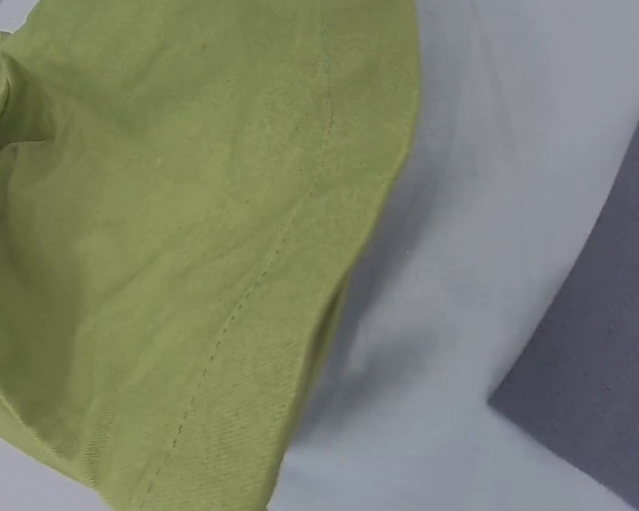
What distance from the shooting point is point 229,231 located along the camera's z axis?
0.408 ft

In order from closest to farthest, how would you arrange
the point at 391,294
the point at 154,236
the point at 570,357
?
the point at 570,357 < the point at 391,294 < the point at 154,236

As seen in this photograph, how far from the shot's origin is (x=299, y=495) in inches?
4.22

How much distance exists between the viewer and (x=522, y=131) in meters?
0.12

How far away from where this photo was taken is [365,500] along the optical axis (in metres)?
0.10

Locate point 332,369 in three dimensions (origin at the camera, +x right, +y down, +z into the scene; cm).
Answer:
(0.5, 3.2, 11.6)

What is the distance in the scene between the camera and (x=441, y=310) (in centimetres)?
11.1

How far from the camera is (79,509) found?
0.432ft

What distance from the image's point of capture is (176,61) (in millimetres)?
149

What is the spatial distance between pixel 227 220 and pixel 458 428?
0.09 metres

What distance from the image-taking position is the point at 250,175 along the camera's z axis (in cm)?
12.8

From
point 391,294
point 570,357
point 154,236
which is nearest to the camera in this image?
point 570,357

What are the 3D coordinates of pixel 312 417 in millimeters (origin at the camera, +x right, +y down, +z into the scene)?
(-1, 46, 114)

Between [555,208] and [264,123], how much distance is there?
0.09m

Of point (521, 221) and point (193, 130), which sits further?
point (193, 130)

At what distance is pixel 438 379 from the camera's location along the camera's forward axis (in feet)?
0.35

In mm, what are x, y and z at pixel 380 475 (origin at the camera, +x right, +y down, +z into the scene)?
(19, 57, 102)

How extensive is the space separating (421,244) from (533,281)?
31mm

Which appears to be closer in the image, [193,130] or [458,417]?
[458,417]

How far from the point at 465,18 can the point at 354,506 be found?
0.16 meters

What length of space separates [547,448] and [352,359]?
0.182 feet

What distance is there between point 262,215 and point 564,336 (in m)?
0.09
